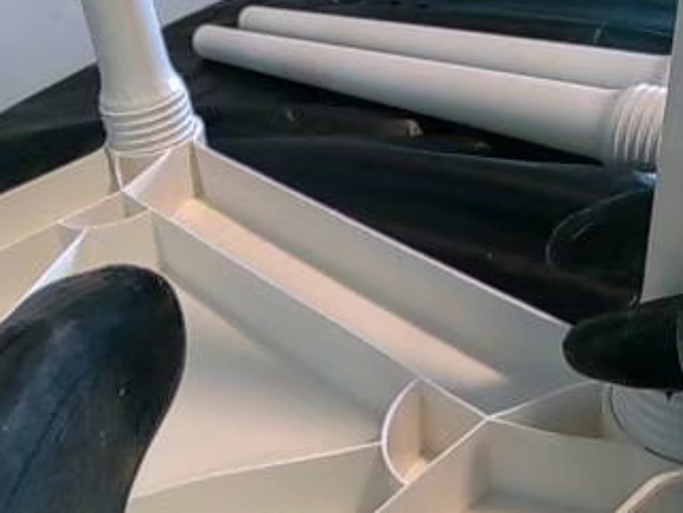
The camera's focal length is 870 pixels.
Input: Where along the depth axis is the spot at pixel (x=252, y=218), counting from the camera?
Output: Roughly 0.390 meters
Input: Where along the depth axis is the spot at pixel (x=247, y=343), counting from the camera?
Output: Roughly 0.322 meters
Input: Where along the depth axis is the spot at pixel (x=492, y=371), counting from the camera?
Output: Roughly 0.297 meters
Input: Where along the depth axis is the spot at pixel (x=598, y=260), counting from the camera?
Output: Roughly 0.253 meters
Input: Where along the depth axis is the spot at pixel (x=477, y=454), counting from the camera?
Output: Roughly 0.247 meters
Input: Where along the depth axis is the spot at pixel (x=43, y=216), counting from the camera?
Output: Roughly 0.421 meters
